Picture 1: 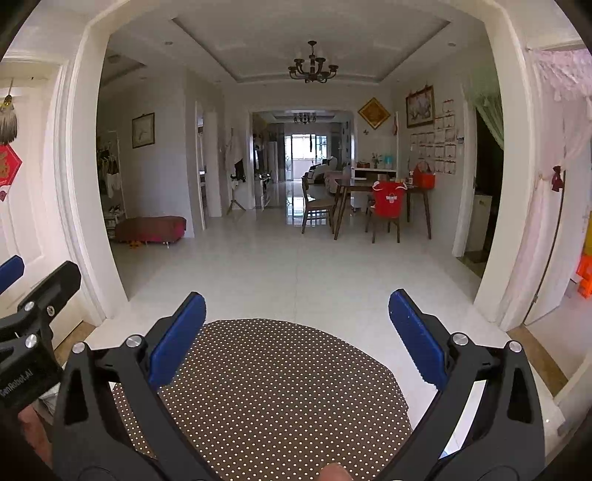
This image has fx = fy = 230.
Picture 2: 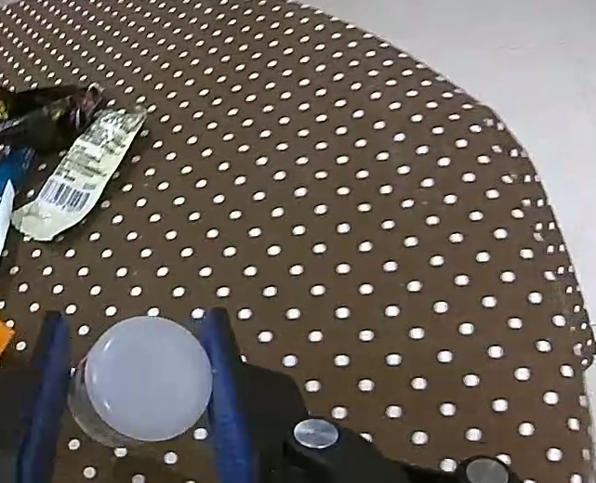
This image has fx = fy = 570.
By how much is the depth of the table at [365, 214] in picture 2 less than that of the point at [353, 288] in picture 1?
1.95 metres.
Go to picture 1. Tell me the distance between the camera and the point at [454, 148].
2.44 metres.
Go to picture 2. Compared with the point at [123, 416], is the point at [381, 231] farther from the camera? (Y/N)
Y.
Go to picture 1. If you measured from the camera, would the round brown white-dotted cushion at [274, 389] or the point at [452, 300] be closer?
The round brown white-dotted cushion at [274, 389].
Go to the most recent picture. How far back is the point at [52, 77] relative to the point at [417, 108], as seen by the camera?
0.05 metres.
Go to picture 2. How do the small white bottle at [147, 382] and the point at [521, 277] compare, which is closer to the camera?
The small white bottle at [147, 382].
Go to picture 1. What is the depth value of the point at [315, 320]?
1.77 metres.
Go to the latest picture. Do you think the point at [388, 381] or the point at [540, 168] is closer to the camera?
The point at [388, 381].
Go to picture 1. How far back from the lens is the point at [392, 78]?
3.63 metres.
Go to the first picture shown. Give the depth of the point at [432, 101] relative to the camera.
2.75 metres.
